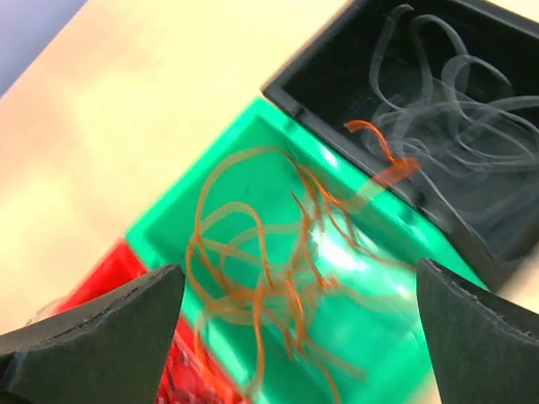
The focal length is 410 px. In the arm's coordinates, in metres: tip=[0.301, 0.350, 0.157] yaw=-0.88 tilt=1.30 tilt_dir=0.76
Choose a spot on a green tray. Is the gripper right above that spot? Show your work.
Green tray: at (384, 344)
Going straight down, the gripper lands at: (360, 324)
Offset right in the image ~ 0.015 m
Offset up in the image ~ -0.012 m
Image right, in the arm's axes = (cos(yaw), sin(yaw)) = (cos(-0.88), sin(-0.88)) = (0.637, -0.771)
Image up, in the arm's axes = (-sin(yaw), cos(yaw)) = (0.771, 0.637)
Move = offset right * image right + offset up * image up = 0.015 * (0.637, -0.771) + (-0.012) * (0.771, 0.637) = (0.000, -0.019) m
New position = tip + move = (0.301, 0.350) + (0.000, -0.019) = (0.301, 0.331) m
Distance to move = sqrt(0.000**2 + (-0.019)**2) = 0.019 m
Lined up (within 0.02 m)? 0.019 < 0.02, so yes
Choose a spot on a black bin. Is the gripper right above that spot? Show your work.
Black bin: at (489, 162)
Going straight down, the gripper lands at: (360, 324)
Offset right in the image ~ 0.095 m
Offset up in the image ~ 0.099 m
Image right, in the arm's axes = (cos(yaw), sin(yaw)) = (cos(-0.88), sin(-0.88)) = (0.637, -0.771)
Image up, in the arm's axes = (-sin(yaw), cos(yaw)) = (0.771, 0.637)
Move = offset right * image right + offset up * image up = 0.095 * (0.637, -0.771) + 0.099 * (0.771, 0.637) = (0.137, -0.010) m
New position = tip + move = (0.301, 0.350) + (0.137, -0.010) = (0.438, 0.340) m
Distance to move = sqrt(0.137**2 + (-0.010)**2) = 0.137 m
Lined up (within 0.02 m)? 0.137 >= 0.02, so no
